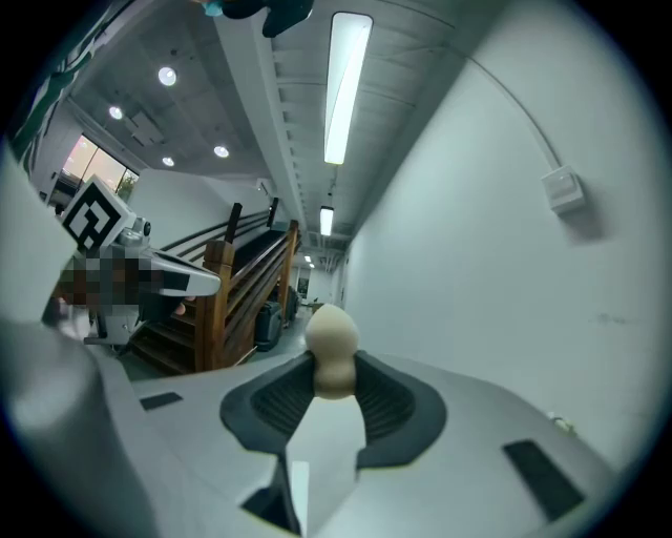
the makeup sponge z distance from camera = 9.6 cm.
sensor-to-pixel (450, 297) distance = 53.0 cm.
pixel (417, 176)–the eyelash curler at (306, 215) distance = No eyelash curler in this image.
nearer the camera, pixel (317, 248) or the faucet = Faucet not found.
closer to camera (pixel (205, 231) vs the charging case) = Not visible.
